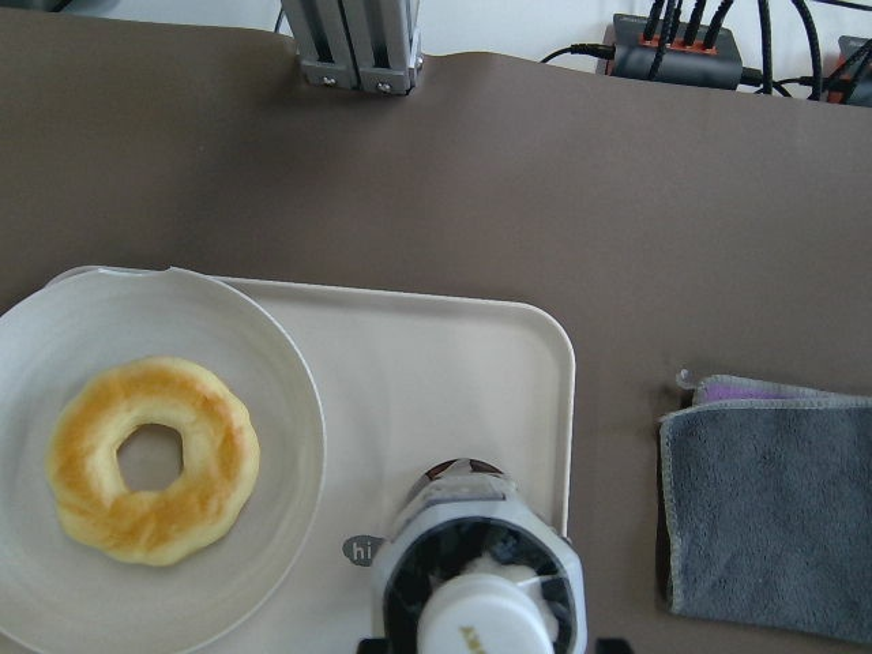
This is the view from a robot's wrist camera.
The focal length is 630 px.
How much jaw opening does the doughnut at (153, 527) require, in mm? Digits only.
103
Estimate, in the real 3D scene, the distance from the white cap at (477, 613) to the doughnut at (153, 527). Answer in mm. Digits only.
217
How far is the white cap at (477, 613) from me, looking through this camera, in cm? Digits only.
16.0
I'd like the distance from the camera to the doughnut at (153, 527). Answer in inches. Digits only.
12.3
